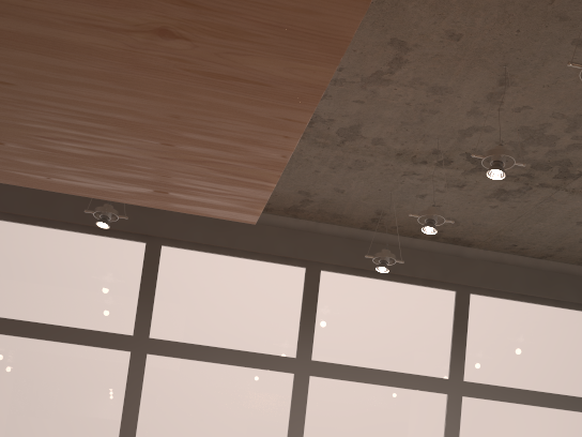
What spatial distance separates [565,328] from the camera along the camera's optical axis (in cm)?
629

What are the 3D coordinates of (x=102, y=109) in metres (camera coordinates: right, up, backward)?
(-0.55, 0.31, -2.82)

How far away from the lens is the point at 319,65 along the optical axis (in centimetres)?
240

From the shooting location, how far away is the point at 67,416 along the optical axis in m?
5.55

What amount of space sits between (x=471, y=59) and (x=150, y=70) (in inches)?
69.8

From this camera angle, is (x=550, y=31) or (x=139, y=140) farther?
(x=550, y=31)

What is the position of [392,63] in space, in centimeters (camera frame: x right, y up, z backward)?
(42, 63, -403)

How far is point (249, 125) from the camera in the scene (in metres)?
2.80

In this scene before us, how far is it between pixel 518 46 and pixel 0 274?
342 centimetres

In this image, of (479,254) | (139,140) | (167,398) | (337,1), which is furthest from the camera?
(479,254)

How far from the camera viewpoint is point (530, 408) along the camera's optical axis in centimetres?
609

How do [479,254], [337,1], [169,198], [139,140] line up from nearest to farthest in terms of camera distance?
[337,1] < [139,140] < [169,198] < [479,254]

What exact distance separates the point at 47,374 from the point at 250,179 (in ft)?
9.52

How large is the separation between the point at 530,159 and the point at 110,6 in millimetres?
3022

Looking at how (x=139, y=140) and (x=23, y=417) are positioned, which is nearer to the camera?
(x=139, y=140)

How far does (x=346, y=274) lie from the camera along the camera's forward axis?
6.11m

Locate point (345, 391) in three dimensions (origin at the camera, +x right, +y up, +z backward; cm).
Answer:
(34, -109, -589)

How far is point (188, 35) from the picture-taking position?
234 cm

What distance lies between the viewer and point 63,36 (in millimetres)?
2418

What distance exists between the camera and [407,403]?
5944 mm

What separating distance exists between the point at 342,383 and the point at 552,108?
2.40 meters

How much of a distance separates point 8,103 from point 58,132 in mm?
211

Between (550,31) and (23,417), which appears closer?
(550,31)
